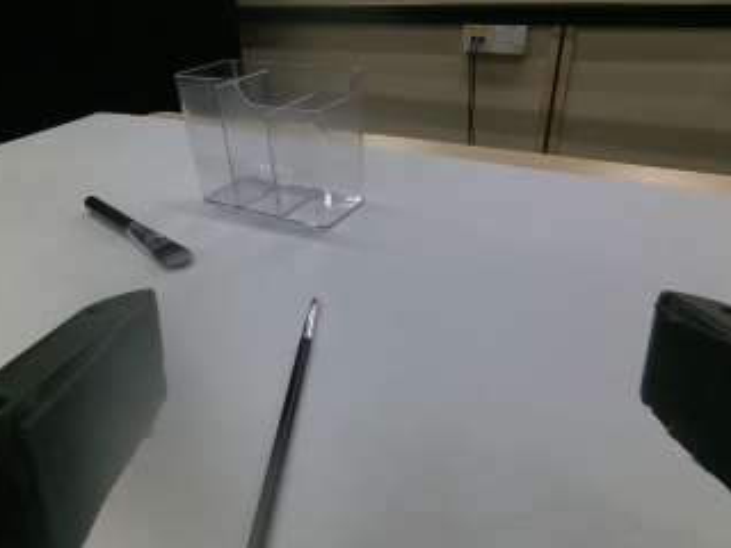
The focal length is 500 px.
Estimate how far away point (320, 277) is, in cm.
30.5
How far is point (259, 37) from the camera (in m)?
1.678
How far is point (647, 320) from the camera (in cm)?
25.5
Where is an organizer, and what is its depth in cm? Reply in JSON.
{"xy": [272, 113], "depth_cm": 32.5}
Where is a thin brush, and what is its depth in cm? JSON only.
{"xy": [161, 247], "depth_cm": 32.7}
